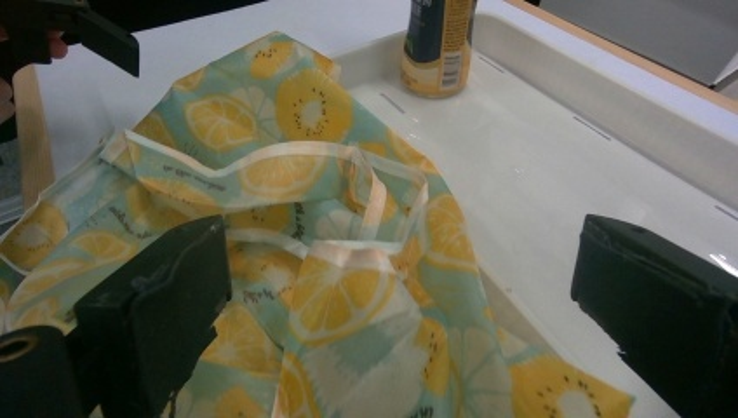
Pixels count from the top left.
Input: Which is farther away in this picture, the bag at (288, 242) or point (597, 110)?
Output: point (597, 110)
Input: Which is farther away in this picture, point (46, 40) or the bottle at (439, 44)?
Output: the bottle at (439, 44)
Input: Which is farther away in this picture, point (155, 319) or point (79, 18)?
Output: point (79, 18)
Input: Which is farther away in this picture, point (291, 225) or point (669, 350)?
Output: point (291, 225)
